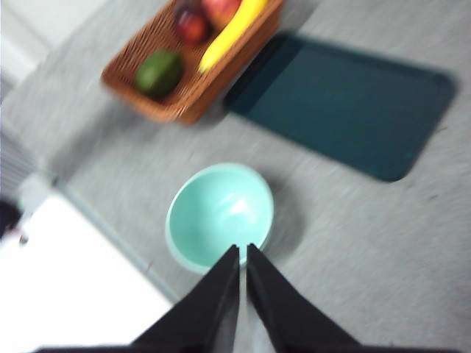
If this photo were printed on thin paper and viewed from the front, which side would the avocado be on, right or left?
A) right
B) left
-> B
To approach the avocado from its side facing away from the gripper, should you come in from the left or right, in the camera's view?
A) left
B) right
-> A
